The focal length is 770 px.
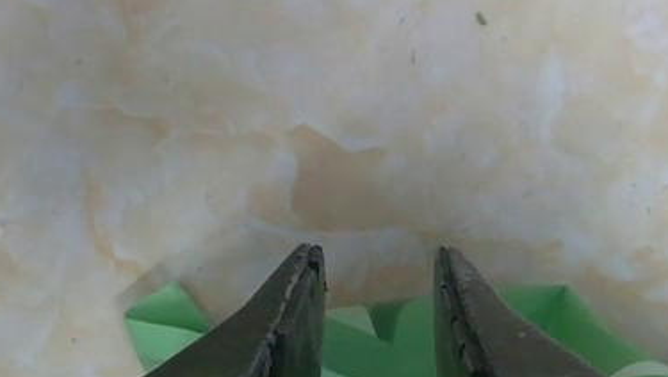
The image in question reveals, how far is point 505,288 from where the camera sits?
0.248 meters

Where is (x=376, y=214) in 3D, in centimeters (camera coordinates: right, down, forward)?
(1.3, 0.8, 23.0)

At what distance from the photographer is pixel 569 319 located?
0.238 meters

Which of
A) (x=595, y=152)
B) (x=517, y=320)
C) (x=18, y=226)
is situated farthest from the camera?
(x=595, y=152)

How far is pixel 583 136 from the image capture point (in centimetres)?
25.1

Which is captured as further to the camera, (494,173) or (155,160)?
(494,173)

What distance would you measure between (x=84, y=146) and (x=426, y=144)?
9.8 cm

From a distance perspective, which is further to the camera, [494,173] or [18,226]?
[494,173]

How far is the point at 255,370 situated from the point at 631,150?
0.206 meters

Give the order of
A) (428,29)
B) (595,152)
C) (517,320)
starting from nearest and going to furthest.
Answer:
(517,320) → (428,29) → (595,152)

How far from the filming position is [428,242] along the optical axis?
237 millimetres

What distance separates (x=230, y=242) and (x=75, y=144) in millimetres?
49

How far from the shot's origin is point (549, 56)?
0.800ft

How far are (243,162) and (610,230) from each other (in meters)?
0.129

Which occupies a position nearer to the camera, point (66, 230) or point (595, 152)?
point (66, 230)

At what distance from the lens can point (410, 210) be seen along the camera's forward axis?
0.234 m

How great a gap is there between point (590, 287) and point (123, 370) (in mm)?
152

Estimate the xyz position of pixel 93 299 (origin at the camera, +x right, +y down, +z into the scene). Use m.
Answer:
(-0.063, 0.029, 0.207)

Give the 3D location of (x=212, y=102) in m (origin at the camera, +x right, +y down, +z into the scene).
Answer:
(-0.033, -0.024, 0.211)

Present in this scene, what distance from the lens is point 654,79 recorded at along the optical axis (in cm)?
25.9

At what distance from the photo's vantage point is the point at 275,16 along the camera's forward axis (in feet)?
0.701

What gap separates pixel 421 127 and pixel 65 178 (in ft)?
0.332

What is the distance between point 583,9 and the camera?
0.807ft
